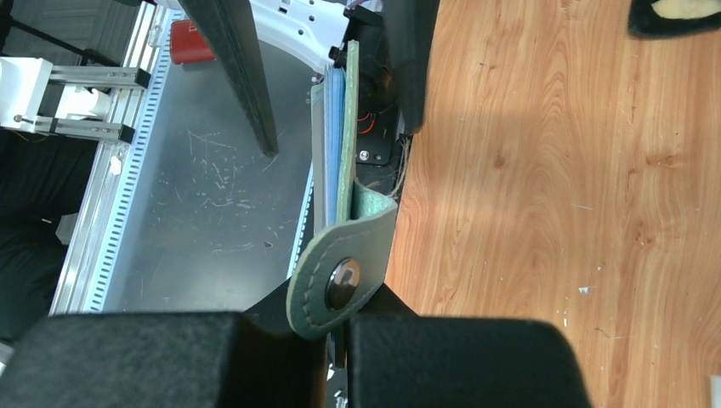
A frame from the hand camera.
(1) I'd like to know which is nearer the camera: pixel (672, 294) or pixel (102, 34). Reply in plain English.
Solution: It's pixel (672, 294).
(2) At what distance from the camera does pixel (164, 139) appear, in cm? A rough figure will do. Reply in plain English.
Solution: Depth: 64 cm.
(3) How distant is pixel (164, 139) from pixel (621, 371), in cm? A rough figure will do. Reply in plain English.
Solution: Somewhere around 73 cm.
(4) For this photo, is pixel (700, 347) or pixel (380, 119) closer to the camera? Reply in plain English.
Solution: Closer: pixel (700, 347)
(5) distance from camera to pixel (457, 197), in cm? A rough figure will do. Reply in plain English.
Solution: It's 46 cm away.
(6) Depth reading at pixel (621, 371), in cm? A rough figure will do. Reply in plain English.
Solution: Close to 38 cm.
(7) For the log: distance between pixel (672, 294) and pixel (457, 197), in cm? A rough figure will do. Reply in plain English.
Solution: About 24 cm.
(8) Tell me the distance between pixel (700, 347) and pixel (380, 119). In cm, please. A rough figure will do. Reply in plain English.
Solution: 43 cm or so.
